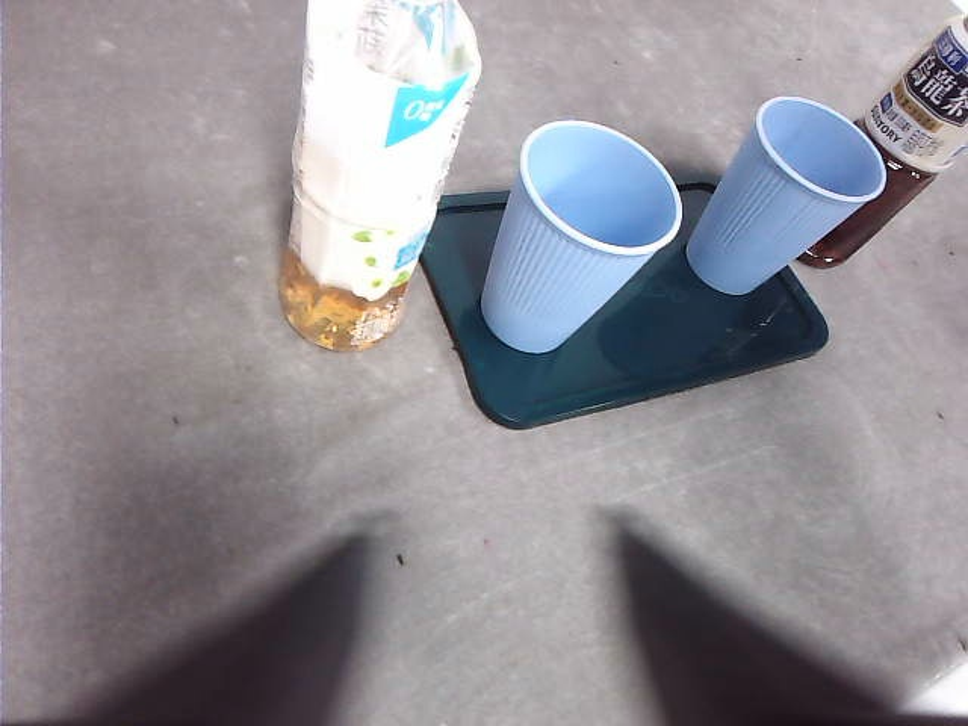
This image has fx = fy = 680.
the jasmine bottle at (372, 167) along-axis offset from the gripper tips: 0.161 m
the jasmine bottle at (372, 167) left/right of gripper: left
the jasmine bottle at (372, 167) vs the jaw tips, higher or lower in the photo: higher
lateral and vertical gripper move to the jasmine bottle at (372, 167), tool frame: 0.047 m to the left and 0.050 m up
